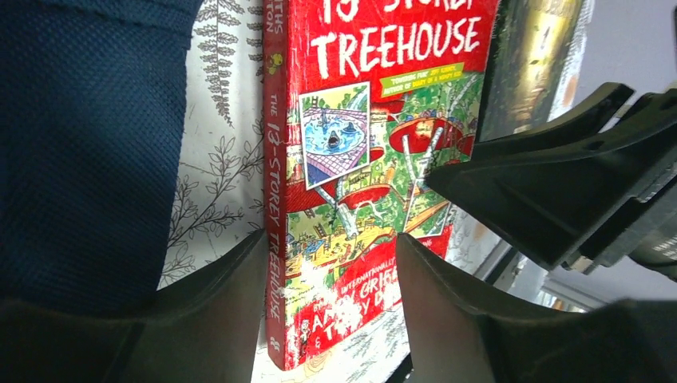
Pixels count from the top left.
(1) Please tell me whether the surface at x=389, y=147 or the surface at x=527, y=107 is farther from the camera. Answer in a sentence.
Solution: Of the surface at x=389, y=147 and the surface at x=527, y=107, the camera is farther from the surface at x=527, y=107.
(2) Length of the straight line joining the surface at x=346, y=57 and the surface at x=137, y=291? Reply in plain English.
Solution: Straight-line distance, the surface at x=346, y=57 to the surface at x=137, y=291: 10.8 centimeters.
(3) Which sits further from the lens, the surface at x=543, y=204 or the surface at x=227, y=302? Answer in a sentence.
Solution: When the surface at x=227, y=302 and the surface at x=543, y=204 are compared by camera distance, the farther is the surface at x=543, y=204.
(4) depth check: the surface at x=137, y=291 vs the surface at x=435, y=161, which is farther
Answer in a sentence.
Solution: Of the surface at x=137, y=291 and the surface at x=435, y=161, the more remote from the camera is the surface at x=435, y=161.
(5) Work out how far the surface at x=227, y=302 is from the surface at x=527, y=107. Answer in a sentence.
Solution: The vector from the surface at x=227, y=302 to the surface at x=527, y=107 has a length of 30.1 centimeters.
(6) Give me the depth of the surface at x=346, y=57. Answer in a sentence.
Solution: From the lens, the surface at x=346, y=57 is about 13.2 centimeters away.
